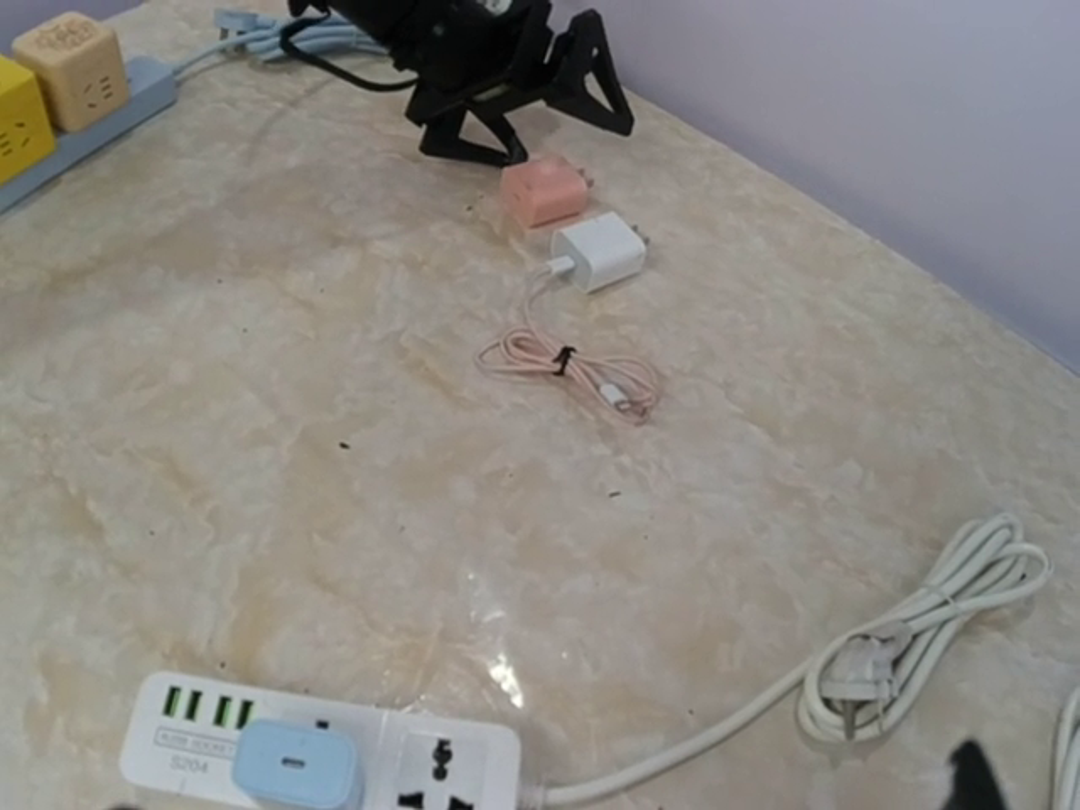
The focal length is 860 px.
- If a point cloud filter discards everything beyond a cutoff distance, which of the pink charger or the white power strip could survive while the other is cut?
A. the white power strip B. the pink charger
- A.
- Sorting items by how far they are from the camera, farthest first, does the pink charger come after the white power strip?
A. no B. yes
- A.
